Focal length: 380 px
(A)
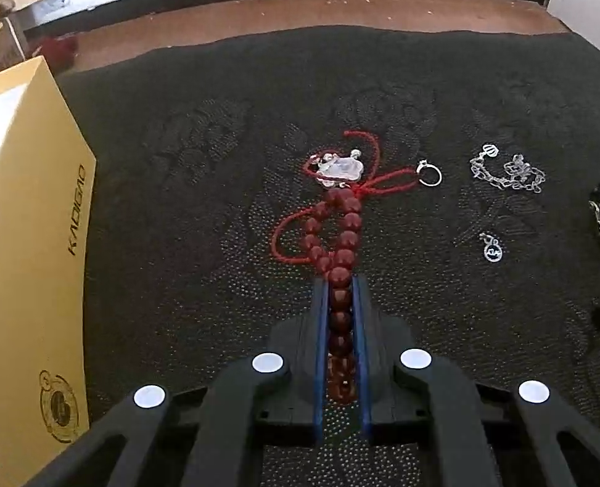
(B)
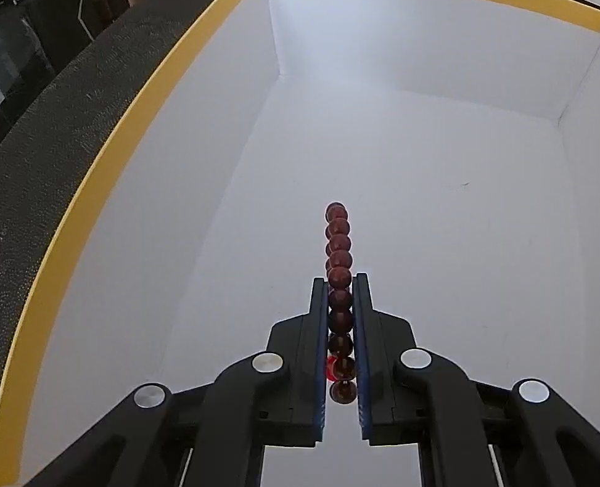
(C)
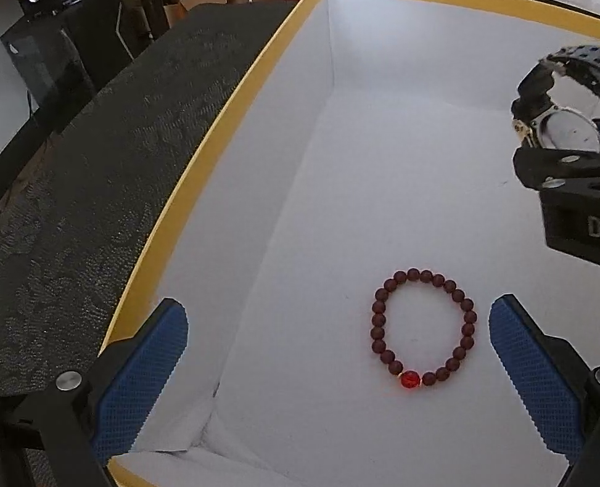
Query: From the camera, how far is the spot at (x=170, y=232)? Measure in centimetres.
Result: Approx. 13.3 cm
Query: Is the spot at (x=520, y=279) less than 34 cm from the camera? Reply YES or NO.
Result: YES
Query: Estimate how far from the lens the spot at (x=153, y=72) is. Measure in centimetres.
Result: Approx. 36.3 cm
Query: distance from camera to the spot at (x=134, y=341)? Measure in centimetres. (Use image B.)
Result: Approx. 16.0 cm
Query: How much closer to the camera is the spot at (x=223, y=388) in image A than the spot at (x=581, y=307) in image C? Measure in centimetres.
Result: 11.0 cm
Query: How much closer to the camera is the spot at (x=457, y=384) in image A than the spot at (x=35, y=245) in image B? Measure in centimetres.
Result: 16.0 cm
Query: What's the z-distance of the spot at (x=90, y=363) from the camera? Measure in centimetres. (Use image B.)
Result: Approx. 12.9 cm
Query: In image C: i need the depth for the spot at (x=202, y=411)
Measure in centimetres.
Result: Approx. 18.4 cm
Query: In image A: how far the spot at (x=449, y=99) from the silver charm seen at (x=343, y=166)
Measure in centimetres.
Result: Approx. 13.7 cm
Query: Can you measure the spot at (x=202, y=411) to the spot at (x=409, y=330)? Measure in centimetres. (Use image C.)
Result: Approx. 12.1 cm
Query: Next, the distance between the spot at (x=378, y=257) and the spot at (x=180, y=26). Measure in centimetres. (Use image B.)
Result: Approx. 32.2 cm
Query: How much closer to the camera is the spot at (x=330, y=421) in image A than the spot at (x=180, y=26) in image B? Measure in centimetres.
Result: 15.4 cm
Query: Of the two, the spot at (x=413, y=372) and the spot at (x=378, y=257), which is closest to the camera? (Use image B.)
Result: The spot at (x=413, y=372)
